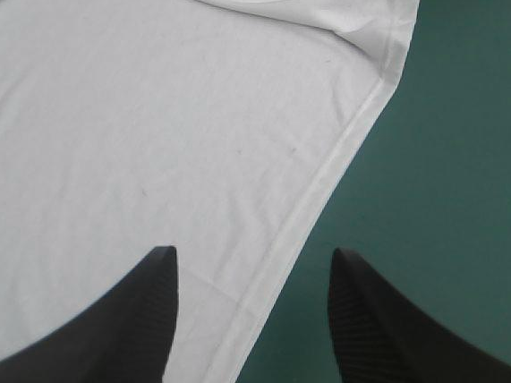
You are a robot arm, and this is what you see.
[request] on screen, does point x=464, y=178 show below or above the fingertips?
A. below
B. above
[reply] B
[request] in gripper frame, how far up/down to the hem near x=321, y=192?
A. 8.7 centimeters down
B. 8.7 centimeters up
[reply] A
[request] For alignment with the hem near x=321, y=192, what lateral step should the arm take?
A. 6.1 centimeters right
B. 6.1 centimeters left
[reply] A
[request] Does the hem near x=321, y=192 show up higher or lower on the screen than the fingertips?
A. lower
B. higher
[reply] B
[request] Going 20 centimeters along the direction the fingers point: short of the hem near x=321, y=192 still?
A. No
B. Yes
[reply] B
